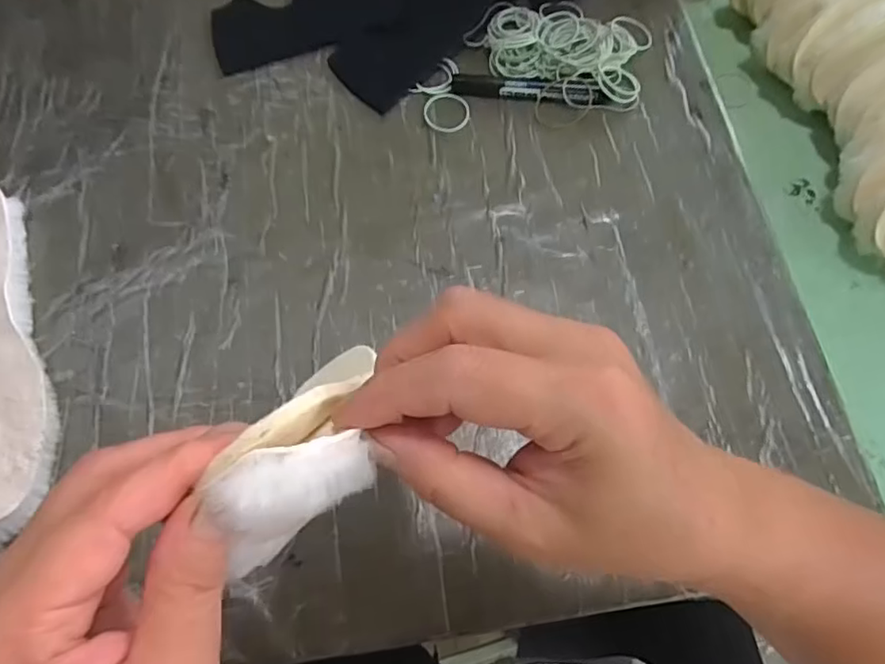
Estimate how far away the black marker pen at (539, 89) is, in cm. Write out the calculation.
Opposite edges: (450, 90), (609, 98)
Actual size across the view: about 14.2 cm
Size in pixels = sqrt((609 - 450)^2 + (98 - 90)^2) = 159 px
Focal length: about 600 px
Depth = focal length * actual size / size in pixels = 600 * 14.2 / 159 = 53.6 cm
